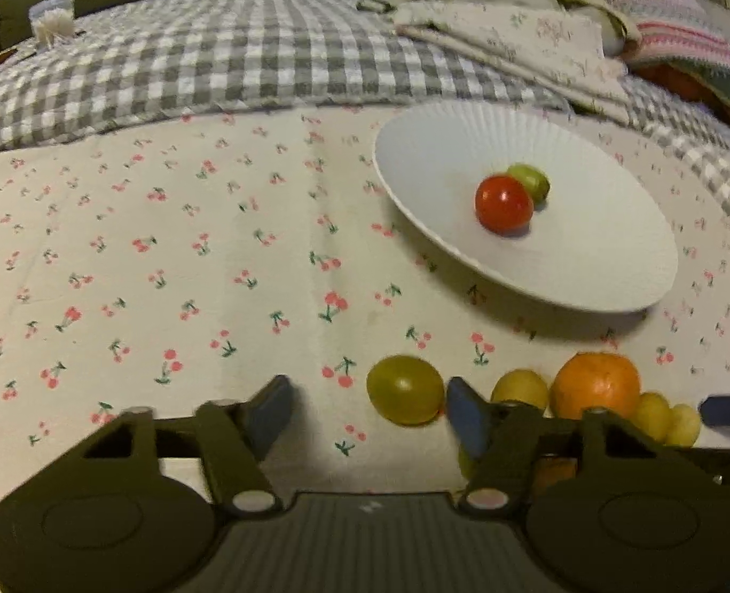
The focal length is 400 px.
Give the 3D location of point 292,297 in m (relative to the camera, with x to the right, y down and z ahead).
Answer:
(-0.037, 0.001, 0.200)

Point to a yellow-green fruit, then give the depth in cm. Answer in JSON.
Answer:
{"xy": [405, 389], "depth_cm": 15.3}

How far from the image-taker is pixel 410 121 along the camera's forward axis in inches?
10.17

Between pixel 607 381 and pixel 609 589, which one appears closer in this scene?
pixel 609 589

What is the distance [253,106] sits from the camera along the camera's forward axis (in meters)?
0.31

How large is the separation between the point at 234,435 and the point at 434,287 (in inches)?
5.99

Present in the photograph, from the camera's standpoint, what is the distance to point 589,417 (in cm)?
8.3

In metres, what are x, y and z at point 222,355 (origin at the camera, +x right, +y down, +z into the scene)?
(-0.066, 0.028, 0.175)

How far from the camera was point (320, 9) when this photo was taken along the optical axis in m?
0.46

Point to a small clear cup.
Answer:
[53, 20]

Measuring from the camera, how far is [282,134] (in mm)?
298

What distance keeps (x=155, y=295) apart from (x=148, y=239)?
0.156 feet

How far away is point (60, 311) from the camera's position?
0.586ft

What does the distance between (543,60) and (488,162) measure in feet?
0.89

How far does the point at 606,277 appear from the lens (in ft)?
0.67

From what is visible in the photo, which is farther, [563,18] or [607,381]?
[563,18]

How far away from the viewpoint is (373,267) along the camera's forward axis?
220 mm

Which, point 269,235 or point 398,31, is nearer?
point 269,235

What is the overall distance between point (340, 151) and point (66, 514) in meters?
0.28
